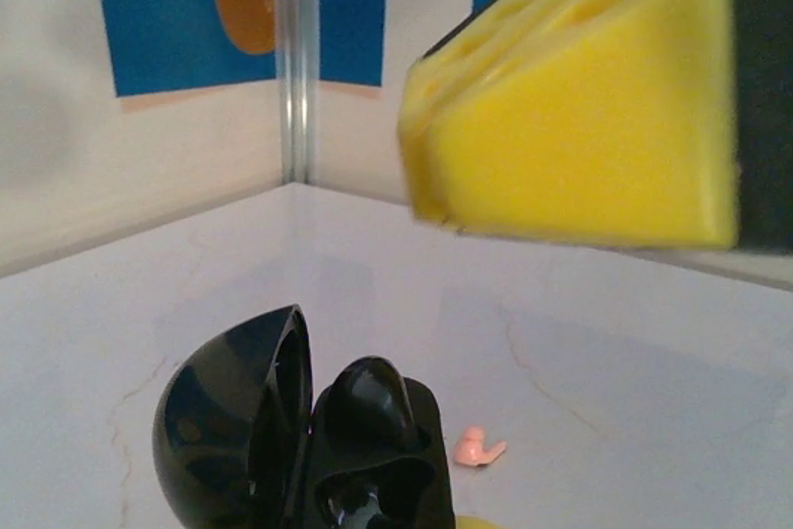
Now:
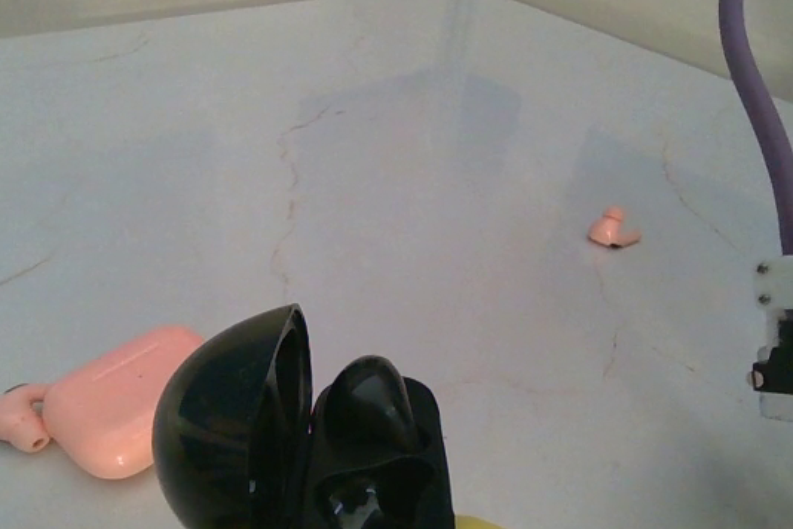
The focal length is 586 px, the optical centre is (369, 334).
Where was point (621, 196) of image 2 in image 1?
[477, 398]
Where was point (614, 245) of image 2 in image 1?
[481, 465]
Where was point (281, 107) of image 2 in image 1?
[111, 372]
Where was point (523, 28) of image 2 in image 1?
[355, 222]
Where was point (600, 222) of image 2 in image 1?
[462, 443]
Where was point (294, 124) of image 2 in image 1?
[127, 391]
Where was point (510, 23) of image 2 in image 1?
[342, 218]
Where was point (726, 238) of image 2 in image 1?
[586, 421]
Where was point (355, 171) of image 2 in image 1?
hidden
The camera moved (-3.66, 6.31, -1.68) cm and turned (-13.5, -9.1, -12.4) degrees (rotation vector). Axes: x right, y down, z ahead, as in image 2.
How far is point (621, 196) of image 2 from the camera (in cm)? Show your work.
Same point in image 1: (477, 398)
Lens distortion: small
With the camera's turn undone = (477, 398) rotated by (13.5, 9.1, 12.4) degrees = (574, 293)
Parallax in y = 293 − 196 = 97 px
Pixels from centre = 293 − 334 = -41 px
Depth = (focal length × move down − pixels from centre × move ahead) ÷ parallax = (586 × 6.31 − (-41) × (-1.68)) ÷ 97 = (3697.66 − 68.88) ÷ 97 = 3628.78 ÷ 97 = 37.4 cm
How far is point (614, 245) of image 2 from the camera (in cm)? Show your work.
Same point in image 1: (481, 465)
Lens distortion: small
With the camera's turn undone = (481, 465) rotated by (13.5, 9.1, 12.4) degrees = (559, 359)
Parallax in y = 359 − 245 = 114 px
Pixels from centre = 359 − 334 = 25 px
Depth = (focal length × move down − pixels from centre × move ahead) ÷ parallax = (586 × 6.31 − 25 × (-1.68)) ÷ 114 = (3697.66 − (-42)) ÷ 114 = 3739.66 ÷ 114 = 32.8 cm
